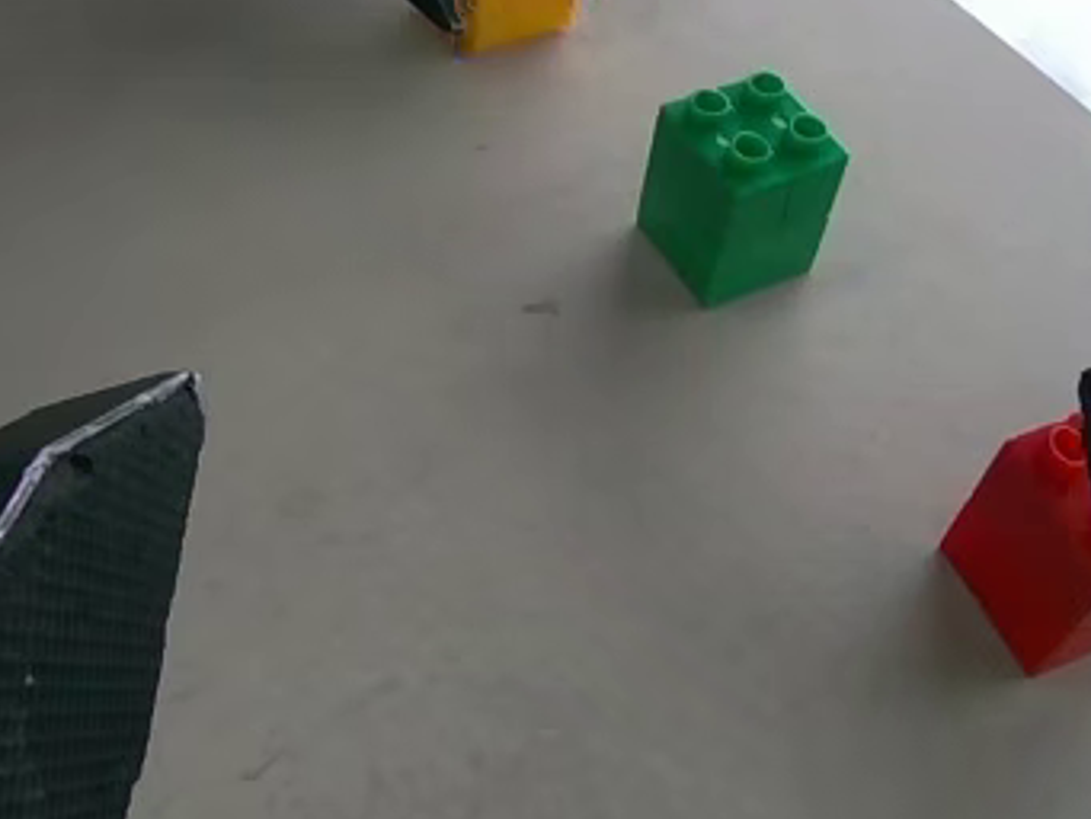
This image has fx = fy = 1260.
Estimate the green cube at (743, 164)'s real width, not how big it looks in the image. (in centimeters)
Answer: 5.0 centimeters or so.
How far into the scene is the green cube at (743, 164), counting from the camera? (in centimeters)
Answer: 26.2 centimeters from the camera.
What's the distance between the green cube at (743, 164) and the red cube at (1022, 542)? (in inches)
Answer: About 3.6 inches, straight-line.
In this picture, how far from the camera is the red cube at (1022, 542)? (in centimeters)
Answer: Depth: 22.6 centimeters.
